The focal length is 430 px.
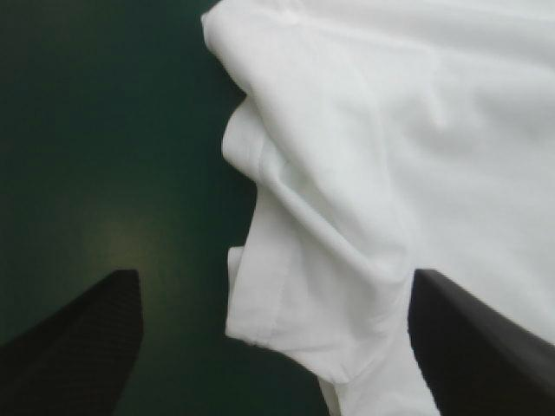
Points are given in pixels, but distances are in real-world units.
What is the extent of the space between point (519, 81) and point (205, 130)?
0.533 ft

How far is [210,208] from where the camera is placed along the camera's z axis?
22.9 centimetres

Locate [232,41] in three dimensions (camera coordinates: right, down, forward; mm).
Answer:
(-20, -71, 209)

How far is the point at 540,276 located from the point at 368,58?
0.459 feet

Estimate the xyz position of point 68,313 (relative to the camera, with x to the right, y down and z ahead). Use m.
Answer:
(-0.043, 0.027, 0.091)

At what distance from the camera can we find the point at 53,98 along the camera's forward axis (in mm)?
233

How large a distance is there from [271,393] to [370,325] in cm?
6.5

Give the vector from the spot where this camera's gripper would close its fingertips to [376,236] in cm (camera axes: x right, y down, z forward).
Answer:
(4.8, -0.8, 8.6)

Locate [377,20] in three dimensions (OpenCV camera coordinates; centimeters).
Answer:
(5.4, -8.6, 22.3)

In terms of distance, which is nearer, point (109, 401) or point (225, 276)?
point (109, 401)

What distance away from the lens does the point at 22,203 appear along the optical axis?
0.767 ft

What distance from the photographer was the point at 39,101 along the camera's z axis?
23.4 cm

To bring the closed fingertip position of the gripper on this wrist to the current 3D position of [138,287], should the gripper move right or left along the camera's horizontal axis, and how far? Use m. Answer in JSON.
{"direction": "left", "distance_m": 0.039}

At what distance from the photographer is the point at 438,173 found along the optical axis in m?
0.22

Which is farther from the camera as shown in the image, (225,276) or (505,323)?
(225,276)

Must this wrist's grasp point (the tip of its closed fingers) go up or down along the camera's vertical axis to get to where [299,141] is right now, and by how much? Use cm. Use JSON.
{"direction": "up", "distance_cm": 5.3}

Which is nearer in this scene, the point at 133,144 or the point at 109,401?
the point at 109,401

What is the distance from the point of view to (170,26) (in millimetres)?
231

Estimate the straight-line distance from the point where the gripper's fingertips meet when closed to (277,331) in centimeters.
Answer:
10.3

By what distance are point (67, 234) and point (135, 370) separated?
0.268 ft

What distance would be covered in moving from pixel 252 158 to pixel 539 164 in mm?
145

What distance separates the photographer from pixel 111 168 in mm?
232

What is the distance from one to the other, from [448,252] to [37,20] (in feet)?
0.82

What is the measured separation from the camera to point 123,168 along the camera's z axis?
23.1 centimetres

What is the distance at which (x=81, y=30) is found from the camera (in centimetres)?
23.3
